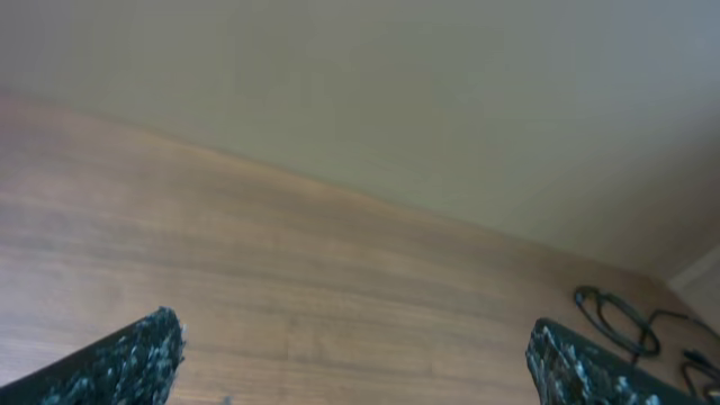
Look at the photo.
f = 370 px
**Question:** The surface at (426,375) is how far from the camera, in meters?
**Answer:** The surface at (426,375) sits about 0.40 m away.

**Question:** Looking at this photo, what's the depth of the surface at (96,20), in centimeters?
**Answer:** Somewhere near 45 cm.

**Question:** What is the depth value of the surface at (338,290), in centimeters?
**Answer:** Roughly 44 cm.

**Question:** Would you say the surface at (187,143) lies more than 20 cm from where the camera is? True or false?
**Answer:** True.

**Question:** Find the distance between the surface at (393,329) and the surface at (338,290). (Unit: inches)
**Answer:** 3 in or so.

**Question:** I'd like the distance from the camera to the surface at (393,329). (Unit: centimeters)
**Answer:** Close to 43 cm.

